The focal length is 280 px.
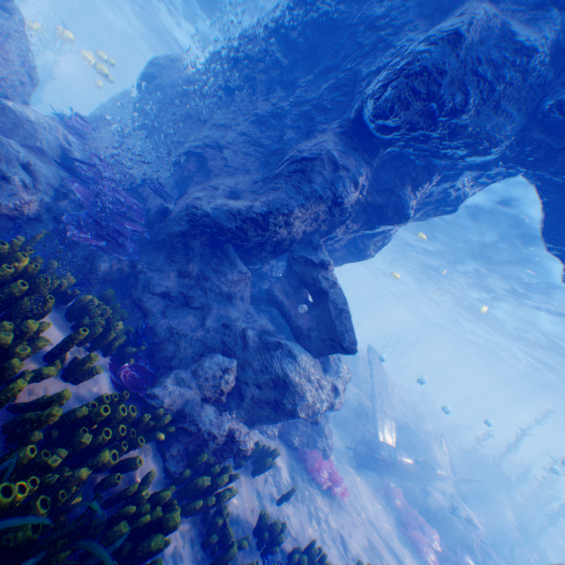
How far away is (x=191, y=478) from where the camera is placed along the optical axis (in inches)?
191

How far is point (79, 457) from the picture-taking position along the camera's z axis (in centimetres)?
355

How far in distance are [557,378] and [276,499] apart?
3352 centimetres

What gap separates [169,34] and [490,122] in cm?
2768

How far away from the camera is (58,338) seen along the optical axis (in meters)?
4.36

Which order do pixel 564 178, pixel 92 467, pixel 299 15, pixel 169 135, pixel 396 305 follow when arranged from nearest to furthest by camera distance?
pixel 92 467 → pixel 564 178 → pixel 299 15 → pixel 169 135 → pixel 396 305

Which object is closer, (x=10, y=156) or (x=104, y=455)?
(x=104, y=455)

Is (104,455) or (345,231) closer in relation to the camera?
(104,455)

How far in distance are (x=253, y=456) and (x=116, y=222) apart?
21.6 ft

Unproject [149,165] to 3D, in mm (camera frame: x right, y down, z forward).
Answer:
(-4872, -4289, 10359)

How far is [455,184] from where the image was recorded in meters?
8.45

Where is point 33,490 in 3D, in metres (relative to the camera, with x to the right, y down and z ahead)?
(-2.14, 1.78, 2.42)

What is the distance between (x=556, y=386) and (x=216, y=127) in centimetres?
3982

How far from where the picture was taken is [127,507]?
326cm

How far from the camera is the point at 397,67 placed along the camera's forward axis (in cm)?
549

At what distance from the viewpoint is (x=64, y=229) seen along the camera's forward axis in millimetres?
6359

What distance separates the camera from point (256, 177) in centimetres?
800

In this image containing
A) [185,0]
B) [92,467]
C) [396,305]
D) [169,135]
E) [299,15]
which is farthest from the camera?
[396,305]

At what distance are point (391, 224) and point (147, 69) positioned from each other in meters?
11.9

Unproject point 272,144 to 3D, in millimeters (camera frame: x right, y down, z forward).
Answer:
(-298, -4062, 8305)

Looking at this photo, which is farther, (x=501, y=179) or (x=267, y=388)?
(x=501, y=179)

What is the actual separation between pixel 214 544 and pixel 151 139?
511 inches

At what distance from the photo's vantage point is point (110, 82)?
17219 millimetres
